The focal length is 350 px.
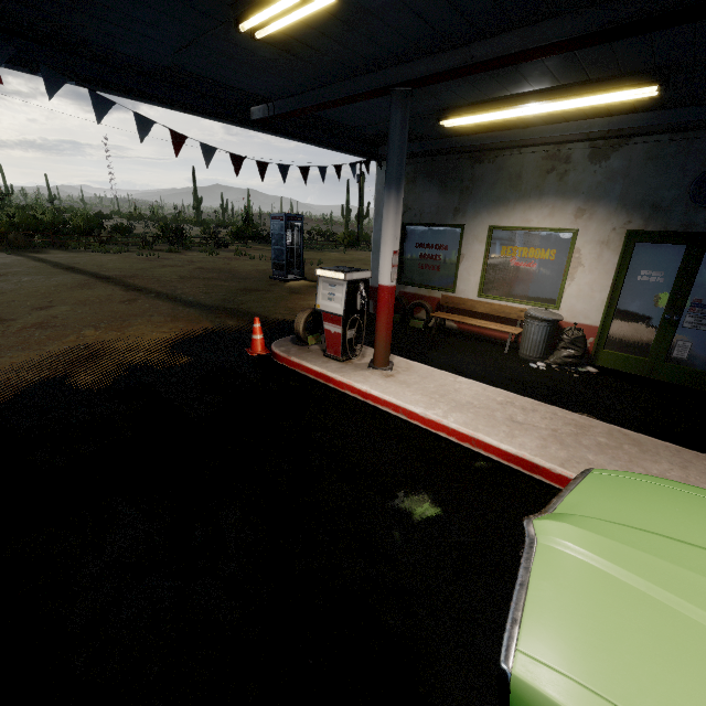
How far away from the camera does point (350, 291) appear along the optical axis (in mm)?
5570

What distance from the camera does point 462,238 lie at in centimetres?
820

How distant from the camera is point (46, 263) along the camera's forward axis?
1542 cm

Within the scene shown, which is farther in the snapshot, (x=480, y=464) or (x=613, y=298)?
(x=613, y=298)

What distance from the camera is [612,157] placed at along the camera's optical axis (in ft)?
20.1

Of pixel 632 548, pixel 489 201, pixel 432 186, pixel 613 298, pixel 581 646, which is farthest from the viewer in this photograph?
pixel 432 186

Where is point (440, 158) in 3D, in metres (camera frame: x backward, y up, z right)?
(-8.13, 4.49, 2.02)

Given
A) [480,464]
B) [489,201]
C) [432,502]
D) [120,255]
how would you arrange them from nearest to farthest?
[432,502], [480,464], [489,201], [120,255]

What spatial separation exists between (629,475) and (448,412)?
7.38ft

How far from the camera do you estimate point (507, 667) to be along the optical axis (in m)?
1.40

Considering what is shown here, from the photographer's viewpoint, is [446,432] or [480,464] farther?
[446,432]

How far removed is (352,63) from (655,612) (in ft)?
18.6

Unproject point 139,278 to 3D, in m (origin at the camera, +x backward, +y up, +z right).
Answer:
(-13.60, 2.87, -8.22)

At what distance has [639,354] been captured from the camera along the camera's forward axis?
659 centimetres

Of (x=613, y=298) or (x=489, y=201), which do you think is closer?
(x=613, y=298)

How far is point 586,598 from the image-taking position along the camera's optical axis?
1.58 m

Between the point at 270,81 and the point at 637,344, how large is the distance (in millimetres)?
7627

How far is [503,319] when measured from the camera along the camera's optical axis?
8.02 m

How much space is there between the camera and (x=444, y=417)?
4434 mm

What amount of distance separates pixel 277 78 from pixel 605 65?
4128 millimetres

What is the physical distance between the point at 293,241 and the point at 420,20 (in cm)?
1265

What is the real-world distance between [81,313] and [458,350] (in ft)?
30.2

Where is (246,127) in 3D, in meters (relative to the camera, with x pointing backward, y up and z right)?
(-6.41, 4.10, -1.93)
